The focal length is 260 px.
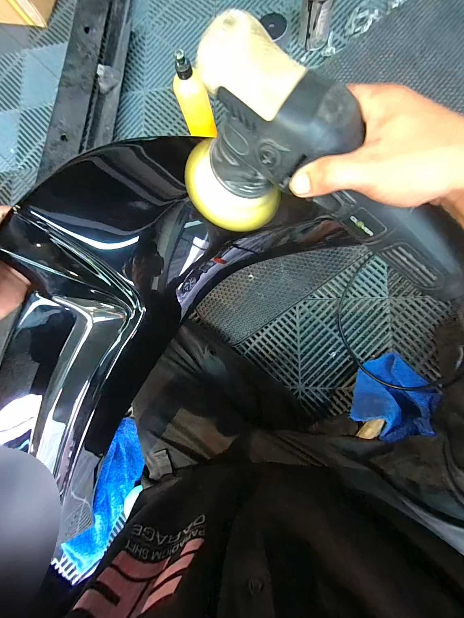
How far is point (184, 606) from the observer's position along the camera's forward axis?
17.5cm

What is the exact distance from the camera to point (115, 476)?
578 mm

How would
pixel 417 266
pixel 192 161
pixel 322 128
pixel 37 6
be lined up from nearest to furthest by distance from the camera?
pixel 322 128
pixel 417 266
pixel 192 161
pixel 37 6

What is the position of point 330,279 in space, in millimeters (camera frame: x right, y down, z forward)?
(222, -67, 579)

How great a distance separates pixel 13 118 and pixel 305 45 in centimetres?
84.1

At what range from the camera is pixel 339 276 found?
1.918 ft

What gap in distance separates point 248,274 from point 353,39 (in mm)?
625

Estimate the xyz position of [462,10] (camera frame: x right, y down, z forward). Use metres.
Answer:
(0.533, -0.689, 0.590)

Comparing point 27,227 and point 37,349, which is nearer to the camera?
point 27,227

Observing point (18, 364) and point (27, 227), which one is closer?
point (27, 227)

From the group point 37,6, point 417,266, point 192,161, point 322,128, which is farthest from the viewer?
point 37,6

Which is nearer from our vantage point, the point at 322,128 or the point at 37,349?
the point at 322,128

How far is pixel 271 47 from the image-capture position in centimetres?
18.7

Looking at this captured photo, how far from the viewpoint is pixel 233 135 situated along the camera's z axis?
21.9cm

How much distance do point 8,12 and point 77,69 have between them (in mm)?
354

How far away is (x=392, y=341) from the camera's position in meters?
0.553

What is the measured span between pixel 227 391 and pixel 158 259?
10.68 inches

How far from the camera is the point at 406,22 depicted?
598 mm

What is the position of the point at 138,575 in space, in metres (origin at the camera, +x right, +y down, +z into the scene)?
(-0.077, 0.220, 0.211)

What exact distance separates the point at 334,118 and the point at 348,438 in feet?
1.608

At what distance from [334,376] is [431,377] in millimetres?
191

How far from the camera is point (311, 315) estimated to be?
0.586 metres

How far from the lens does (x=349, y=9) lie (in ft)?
2.080
